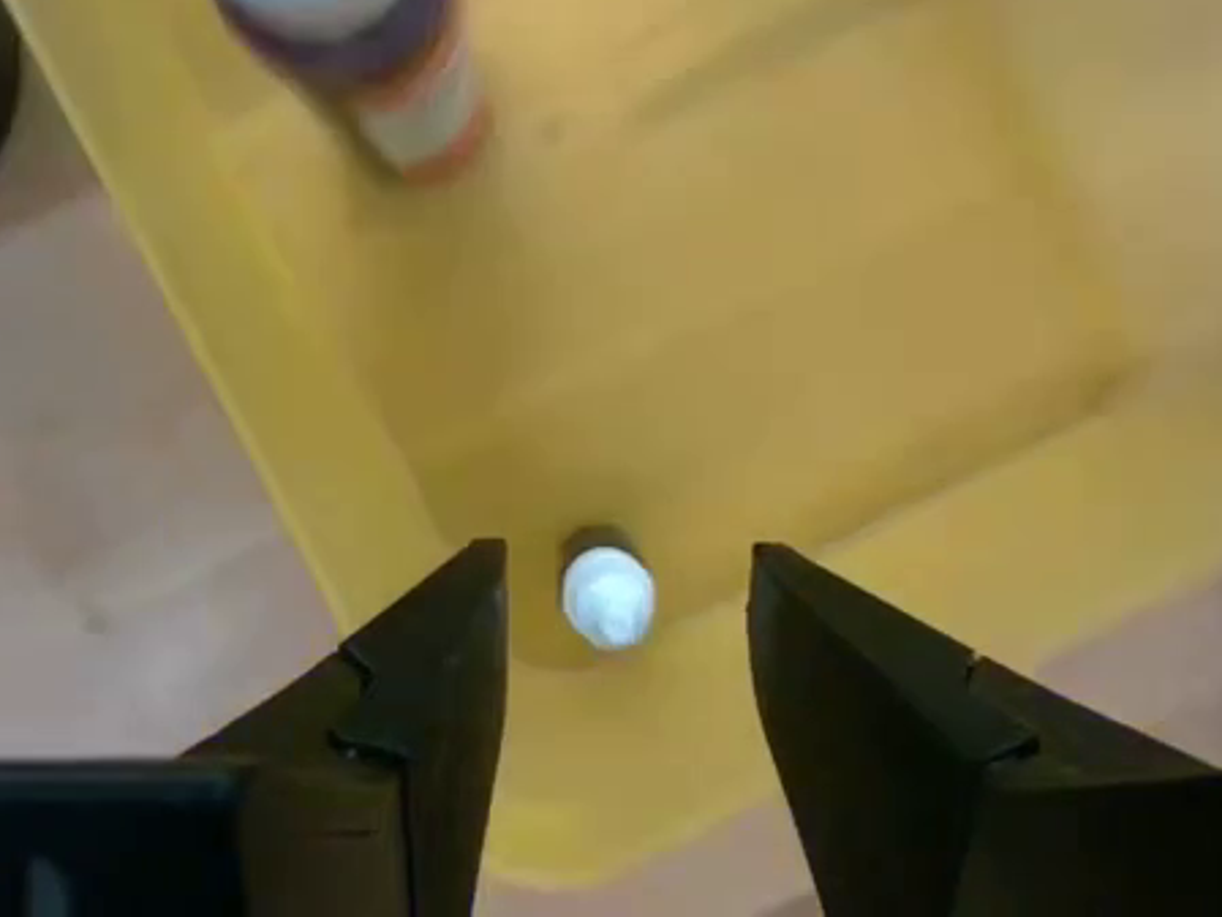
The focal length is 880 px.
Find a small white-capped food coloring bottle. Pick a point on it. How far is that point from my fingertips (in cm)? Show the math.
Where the fingertips would meet: at (644, 588), depth: about 11.0 cm
Small white-capped food coloring bottle: at (611, 594), depth: about 17.2 cm
Forward = object depth - fingertip depth = 17.2 - 11.0 = 6.2 cm
Right of the fingertips: about -0.1 cm
Down from the fingertips: about 1.2 cm
Distance = sqrt(forward^2 + right^2 + down^2) = sqrt(6.2^2 + (-0.1)^2 + 1.2^2) = 6.3 cm
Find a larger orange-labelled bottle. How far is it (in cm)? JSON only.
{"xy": [366, 36], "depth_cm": 10.9}
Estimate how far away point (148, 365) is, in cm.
19.7
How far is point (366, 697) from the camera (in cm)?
6.6
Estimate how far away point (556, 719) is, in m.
0.20
